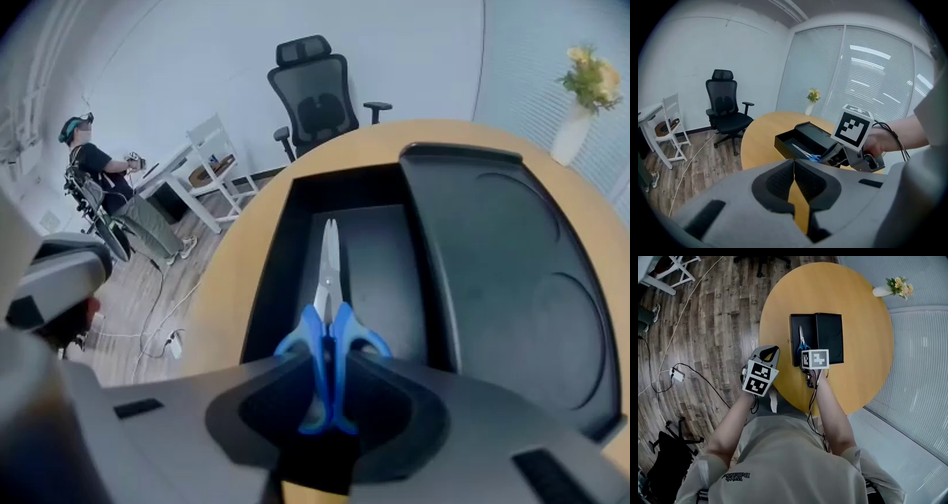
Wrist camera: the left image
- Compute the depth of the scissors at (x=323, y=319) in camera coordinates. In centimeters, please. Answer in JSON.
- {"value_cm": 11.0}
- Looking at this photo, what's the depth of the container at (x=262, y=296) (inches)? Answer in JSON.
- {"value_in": 4.8}
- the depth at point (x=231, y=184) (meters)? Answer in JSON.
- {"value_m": 1.790}
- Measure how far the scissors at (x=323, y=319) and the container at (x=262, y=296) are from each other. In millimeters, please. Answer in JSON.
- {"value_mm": 47}
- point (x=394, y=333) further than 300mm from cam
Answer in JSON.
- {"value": false}
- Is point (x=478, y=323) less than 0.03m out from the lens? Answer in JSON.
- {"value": false}
